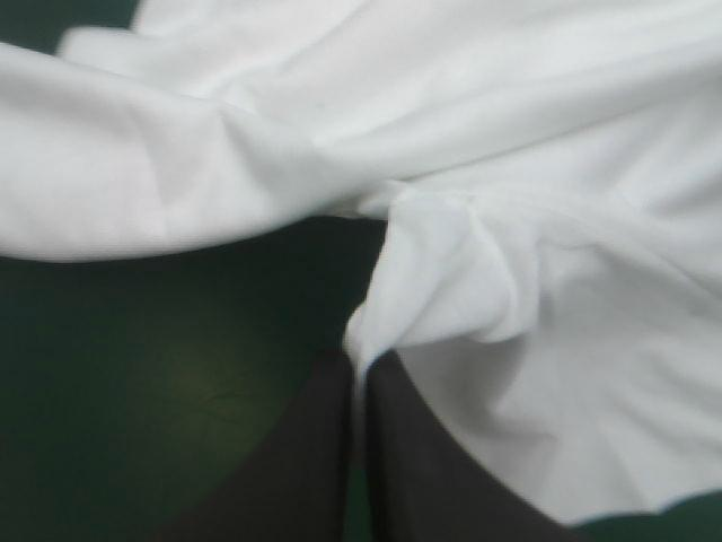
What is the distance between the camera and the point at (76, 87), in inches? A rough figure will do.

8 inches.

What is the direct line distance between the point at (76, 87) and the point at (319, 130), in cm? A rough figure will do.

8 centimeters.

